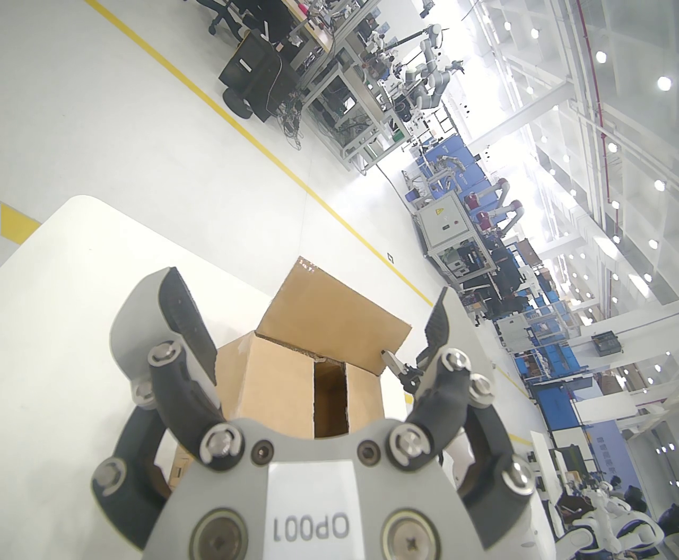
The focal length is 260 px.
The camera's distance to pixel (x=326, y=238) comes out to 2.21 metres.
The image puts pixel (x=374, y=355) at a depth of 0.46 metres.
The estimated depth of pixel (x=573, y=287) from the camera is 6.82 metres.
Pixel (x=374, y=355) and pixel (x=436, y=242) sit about 4.60 metres from each other.
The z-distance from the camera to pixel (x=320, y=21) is 2.12 metres.
